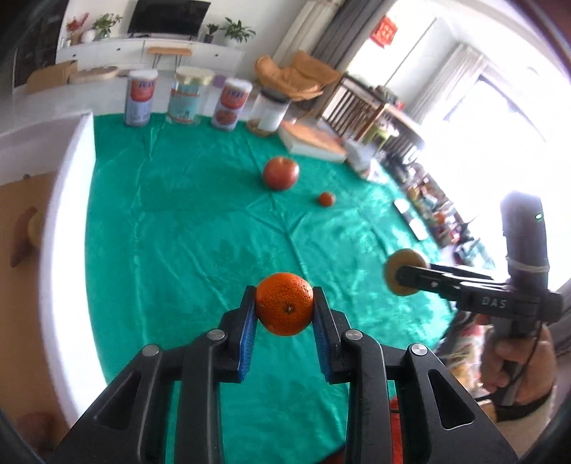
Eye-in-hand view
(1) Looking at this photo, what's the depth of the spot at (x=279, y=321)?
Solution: Approximately 0.106 m.
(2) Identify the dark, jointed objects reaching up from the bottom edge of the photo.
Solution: They are the black fingers of a gripper.
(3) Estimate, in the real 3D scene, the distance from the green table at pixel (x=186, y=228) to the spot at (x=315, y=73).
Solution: Approximately 2.445 m.
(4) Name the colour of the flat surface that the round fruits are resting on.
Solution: Teal green
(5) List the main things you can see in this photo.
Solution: There are black gripper fingers, several round reddish or orange fruits or vegetables, a green surface, some cans or jars, a white box-like object on the left, potted plants and a person's hand holding a black device.
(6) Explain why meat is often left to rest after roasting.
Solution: Resting lets the juices settle back through the meat, so it stays moister when it's carved.
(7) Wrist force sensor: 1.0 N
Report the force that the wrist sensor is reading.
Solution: The wrist sensor is reading 1.0 N.
